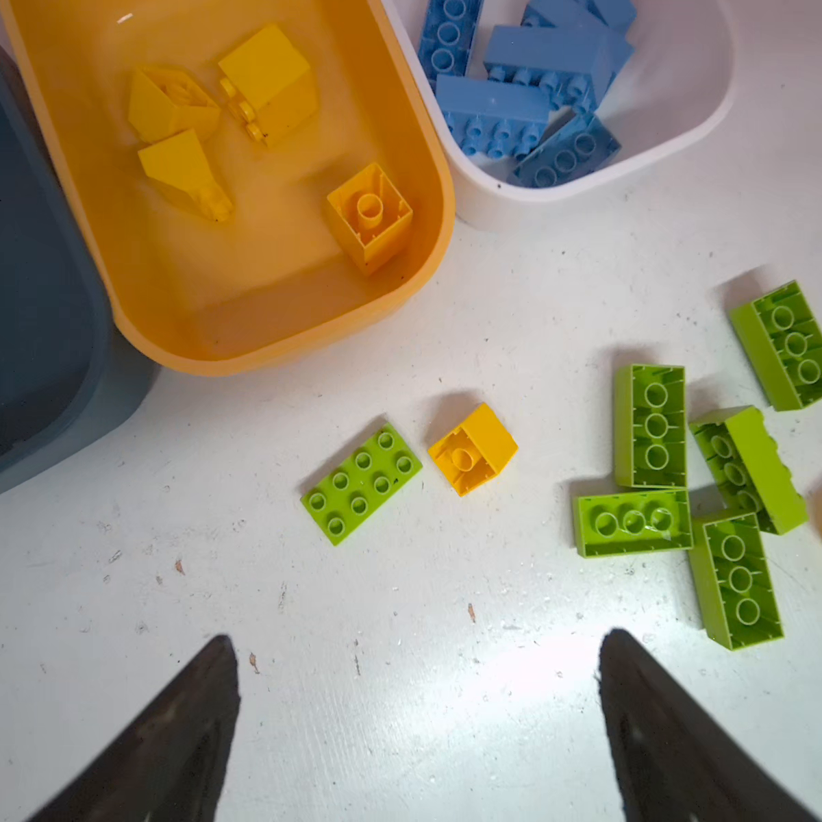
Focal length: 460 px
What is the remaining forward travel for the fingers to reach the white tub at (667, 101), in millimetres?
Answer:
249
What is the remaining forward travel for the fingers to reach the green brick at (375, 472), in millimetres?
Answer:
152
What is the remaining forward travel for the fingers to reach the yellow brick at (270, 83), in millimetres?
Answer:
233
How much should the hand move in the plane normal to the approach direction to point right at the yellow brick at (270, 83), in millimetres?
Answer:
left by 73 and up by 120
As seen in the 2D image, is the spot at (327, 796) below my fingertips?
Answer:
yes
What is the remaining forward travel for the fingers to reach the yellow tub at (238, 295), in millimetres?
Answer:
205
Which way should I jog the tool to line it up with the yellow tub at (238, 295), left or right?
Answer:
left
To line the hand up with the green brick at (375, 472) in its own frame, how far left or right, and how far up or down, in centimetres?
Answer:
left by 1.8 and down by 5.9
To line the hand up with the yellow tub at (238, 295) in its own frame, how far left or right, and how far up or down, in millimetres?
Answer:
left by 98 and up by 20
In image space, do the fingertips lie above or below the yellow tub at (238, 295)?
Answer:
below
